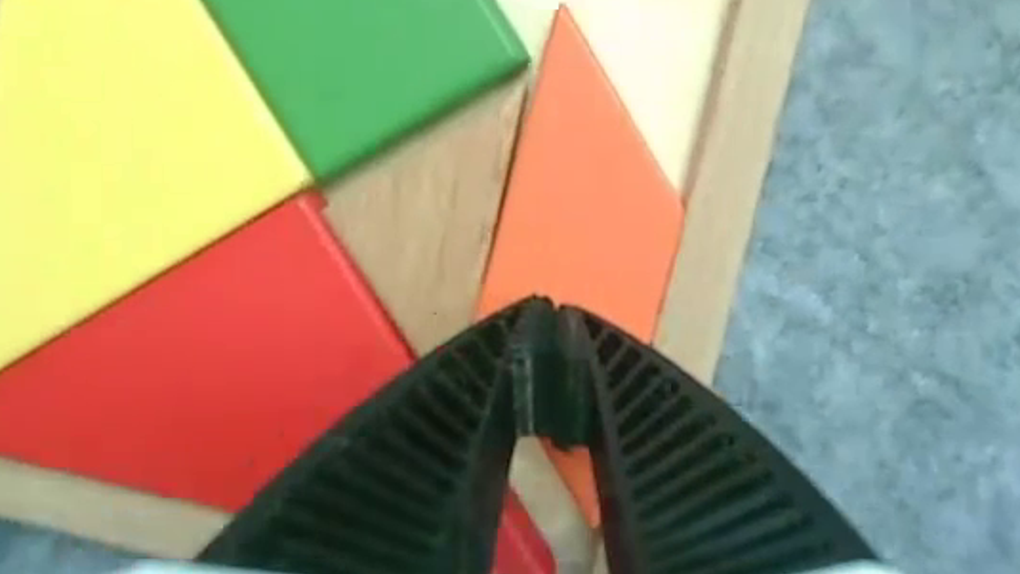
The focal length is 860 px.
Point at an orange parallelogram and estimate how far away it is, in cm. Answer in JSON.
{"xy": [586, 184], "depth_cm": 12.1}
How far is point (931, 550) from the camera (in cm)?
13.2
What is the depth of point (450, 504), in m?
0.086
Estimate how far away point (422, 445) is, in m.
0.093
